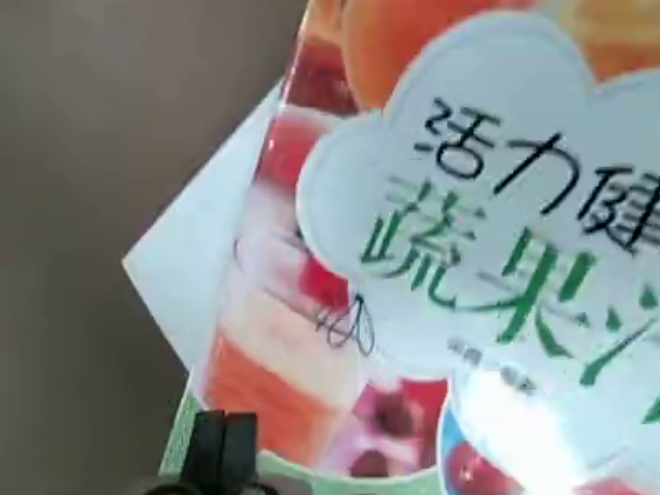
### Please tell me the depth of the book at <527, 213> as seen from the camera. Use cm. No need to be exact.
Approx. 16 cm.

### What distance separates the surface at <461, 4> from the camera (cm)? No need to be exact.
Approx. 16 cm.

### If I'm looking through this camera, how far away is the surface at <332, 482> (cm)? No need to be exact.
Approx. 20 cm.

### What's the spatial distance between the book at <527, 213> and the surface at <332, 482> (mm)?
Approx. 100 mm.

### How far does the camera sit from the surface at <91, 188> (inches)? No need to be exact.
Approx. 12 in.

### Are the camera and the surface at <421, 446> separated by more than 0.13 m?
Yes.

